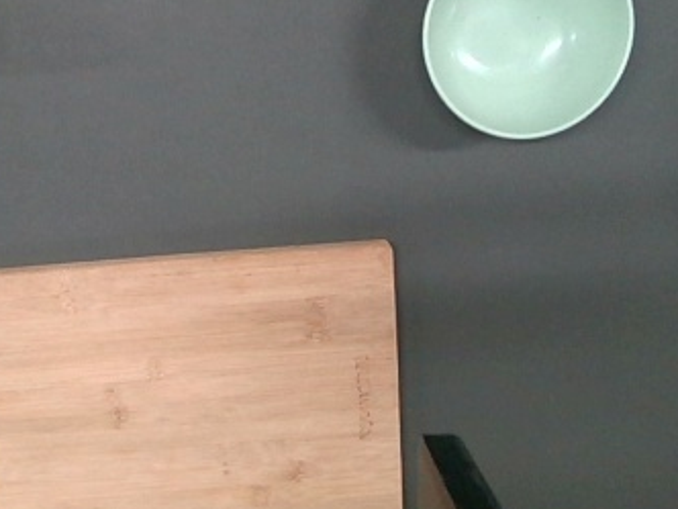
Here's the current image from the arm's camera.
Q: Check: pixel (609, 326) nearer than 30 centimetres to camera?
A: No
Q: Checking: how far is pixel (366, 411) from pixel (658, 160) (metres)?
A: 0.283 metres
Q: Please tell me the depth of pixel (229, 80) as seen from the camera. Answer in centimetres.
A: 54.6 centimetres
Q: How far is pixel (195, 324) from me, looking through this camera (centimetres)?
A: 57.9 centimetres
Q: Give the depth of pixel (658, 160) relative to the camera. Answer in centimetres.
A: 60.3 centimetres
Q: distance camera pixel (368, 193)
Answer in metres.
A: 0.582 metres
